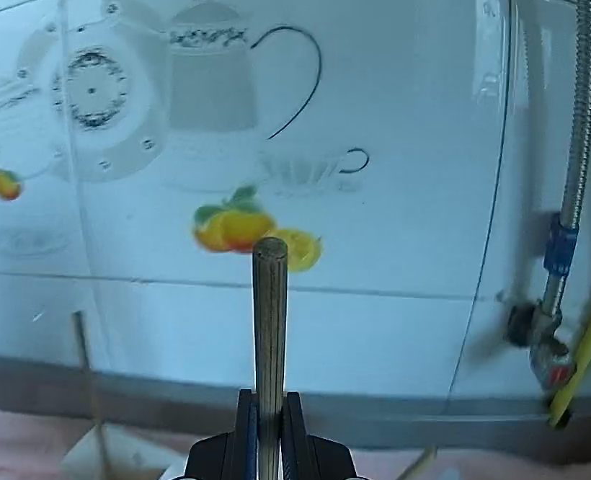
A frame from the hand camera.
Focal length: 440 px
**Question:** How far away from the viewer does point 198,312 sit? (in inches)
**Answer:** About 14.6 inches.

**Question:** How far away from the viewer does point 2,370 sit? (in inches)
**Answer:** About 15.6 inches.

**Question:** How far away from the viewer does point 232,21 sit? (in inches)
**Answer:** About 11.1 inches.

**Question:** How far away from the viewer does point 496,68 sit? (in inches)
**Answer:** About 10.9 inches.

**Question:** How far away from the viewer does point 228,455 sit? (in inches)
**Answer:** About 3.2 inches.

